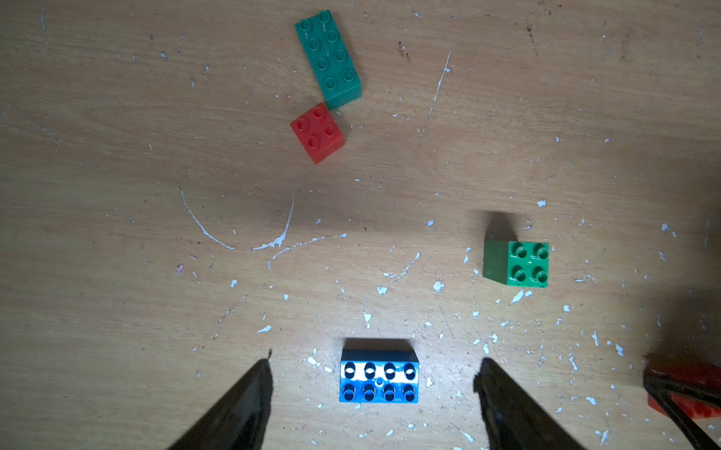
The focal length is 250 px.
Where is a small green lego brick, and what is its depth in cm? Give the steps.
Pixel: (326, 52)
Endpoints: (311, 67), (347, 52)
Apparent size = sqrt((347 - 311)^2 + (67 - 52)^2) = 39 px
Physical size: about 3.1 cm
Distance = focal length * physical size / apparent size = 250 * 3.1 / 39 = 19.9 cm
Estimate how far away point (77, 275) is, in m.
0.213
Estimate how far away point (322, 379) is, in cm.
22.2
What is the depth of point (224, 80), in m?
0.218
